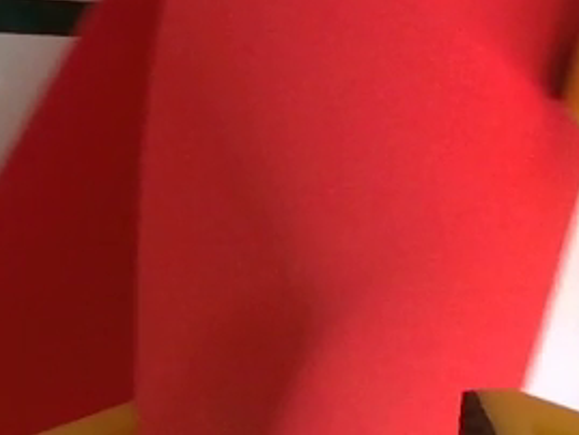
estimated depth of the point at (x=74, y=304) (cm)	9.9
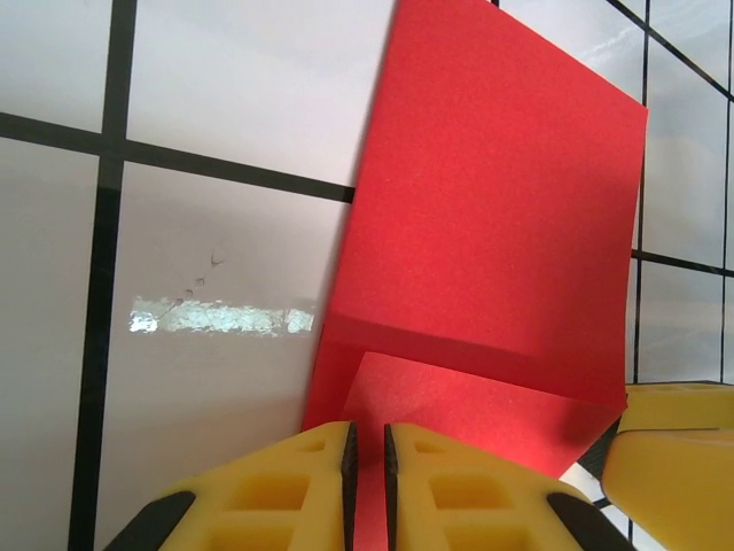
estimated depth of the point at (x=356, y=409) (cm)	10.6
